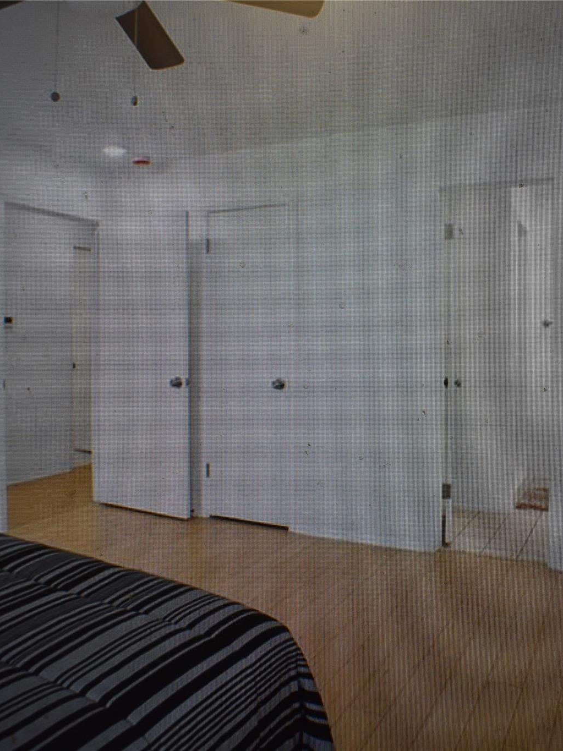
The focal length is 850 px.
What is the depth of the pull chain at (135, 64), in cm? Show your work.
Endpoints: (135, 10), (134, 107)
True span ≈ 25.8 cm
Apparent span = sqrt((135 - 134)^2 + (107 - 10)^2) = 97 px
Distance from the camera = focal length * true span / apparent span = 850 * 25.8 / 97 = 226.1 cm
